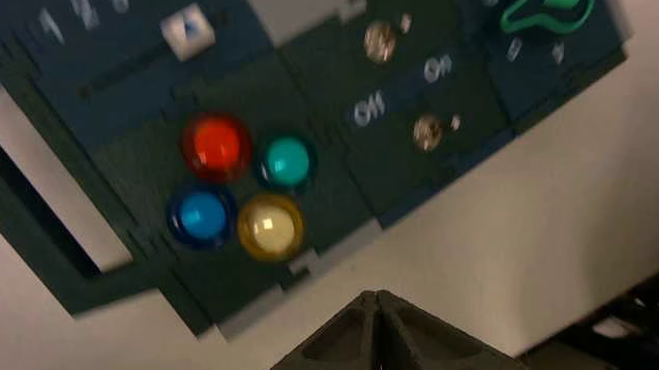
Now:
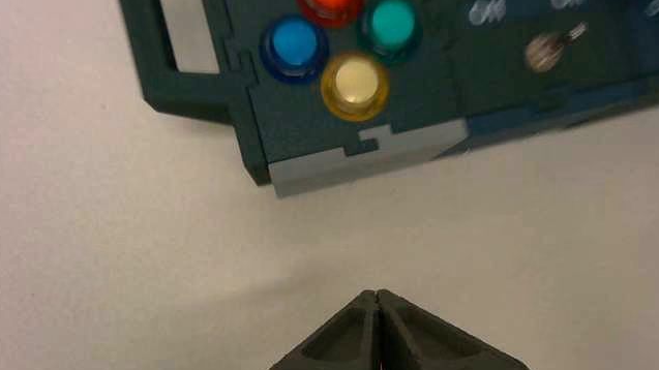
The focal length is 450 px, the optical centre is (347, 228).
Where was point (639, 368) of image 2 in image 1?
[445, 237]
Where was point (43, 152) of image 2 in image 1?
out of view
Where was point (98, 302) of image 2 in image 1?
out of view
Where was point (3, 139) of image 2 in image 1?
out of view
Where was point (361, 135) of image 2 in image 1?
moved
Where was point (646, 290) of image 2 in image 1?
hidden
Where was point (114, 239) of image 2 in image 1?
out of view
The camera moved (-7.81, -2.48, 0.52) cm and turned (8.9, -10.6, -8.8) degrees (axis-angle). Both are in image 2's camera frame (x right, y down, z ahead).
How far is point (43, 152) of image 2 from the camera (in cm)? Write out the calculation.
Match in image 1: out of view, so can't triangulate
Depth by eye ≈ 28.1 cm
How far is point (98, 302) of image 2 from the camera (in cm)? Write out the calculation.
Match in image 1: out of view, so can't triangulate
Depth by eye ≈ 28.5 cm
